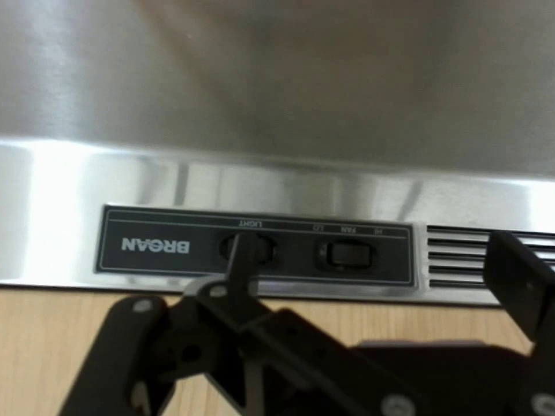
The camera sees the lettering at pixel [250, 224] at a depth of 19.9 centimeters.
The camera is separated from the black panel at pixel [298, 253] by 19.8 centimeters.
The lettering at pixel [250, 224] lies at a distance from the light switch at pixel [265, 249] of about 1.4 centimeters.
